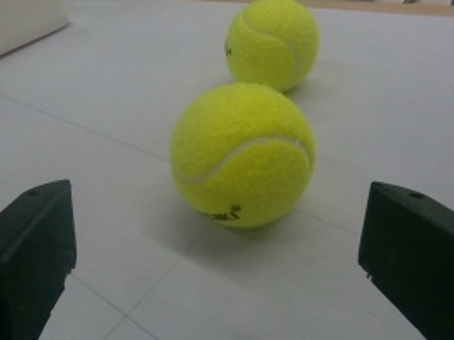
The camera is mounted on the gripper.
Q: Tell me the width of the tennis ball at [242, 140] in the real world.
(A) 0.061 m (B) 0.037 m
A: (A) 0.061 m
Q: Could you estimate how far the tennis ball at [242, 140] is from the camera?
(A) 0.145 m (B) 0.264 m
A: (A) 0.145 m
